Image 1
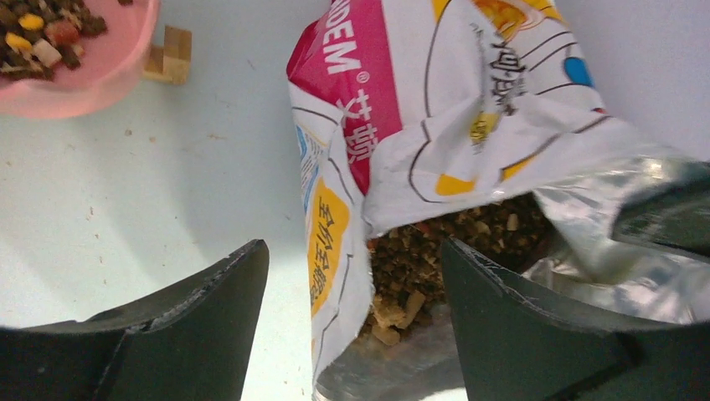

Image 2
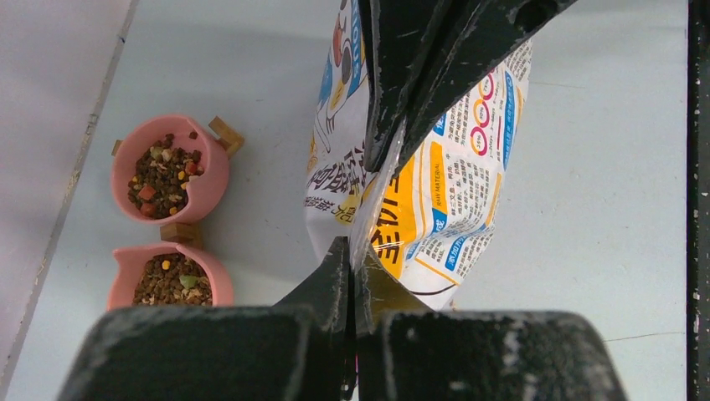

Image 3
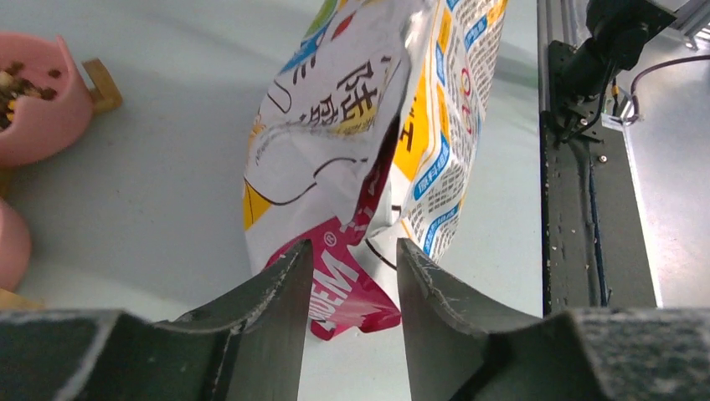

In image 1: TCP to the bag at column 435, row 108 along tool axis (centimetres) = 8.6
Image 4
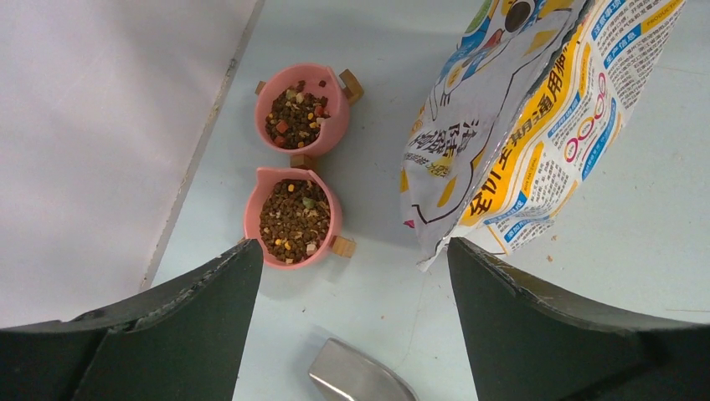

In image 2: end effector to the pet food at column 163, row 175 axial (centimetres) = 20.7
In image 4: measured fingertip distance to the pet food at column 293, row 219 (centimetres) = 32.6
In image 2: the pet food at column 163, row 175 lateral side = left
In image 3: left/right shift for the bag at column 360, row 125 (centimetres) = 0.3 to the right
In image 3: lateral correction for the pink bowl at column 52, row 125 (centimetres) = 25.7 to the left
